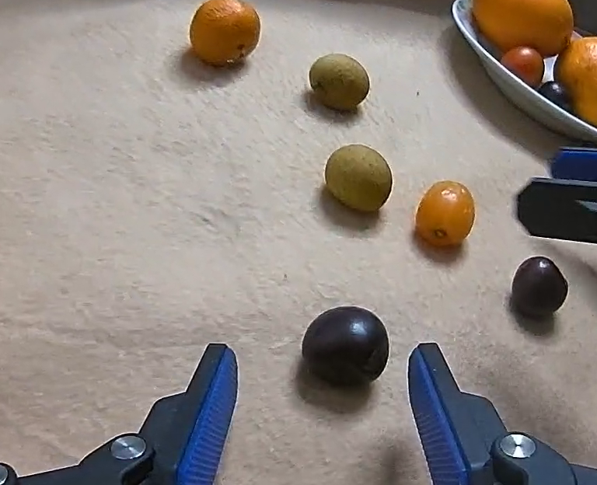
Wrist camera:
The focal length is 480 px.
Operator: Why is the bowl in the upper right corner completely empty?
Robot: The bowl is not empty; it contains several round, fruit-like items.
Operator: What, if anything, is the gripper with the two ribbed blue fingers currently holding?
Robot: The gripper is not holding anything, although a dark, round object lies between its open fingers.
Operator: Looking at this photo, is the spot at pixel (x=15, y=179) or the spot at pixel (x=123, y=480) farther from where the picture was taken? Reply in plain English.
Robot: The more distant is the spot at pixel (x=15, y=179).
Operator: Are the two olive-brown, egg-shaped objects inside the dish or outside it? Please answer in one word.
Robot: Outside
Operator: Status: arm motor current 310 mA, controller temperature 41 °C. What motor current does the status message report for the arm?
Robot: 310 mA
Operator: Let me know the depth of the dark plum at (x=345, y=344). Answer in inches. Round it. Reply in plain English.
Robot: Estimated at 5 inches.
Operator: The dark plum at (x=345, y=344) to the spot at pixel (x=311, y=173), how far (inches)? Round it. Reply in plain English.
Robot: About 3 inches, straight-line.
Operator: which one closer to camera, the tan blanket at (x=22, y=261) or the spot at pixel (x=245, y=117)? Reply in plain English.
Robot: Closer: the tan blanket at (x=22, y=261)
